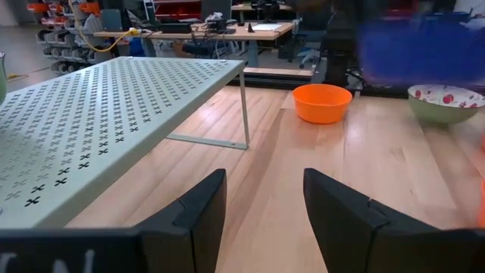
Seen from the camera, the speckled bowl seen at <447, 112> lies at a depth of 0.430 meters.
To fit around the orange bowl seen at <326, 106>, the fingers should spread 0.101 meters.
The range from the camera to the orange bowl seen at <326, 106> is 0.471 meters.
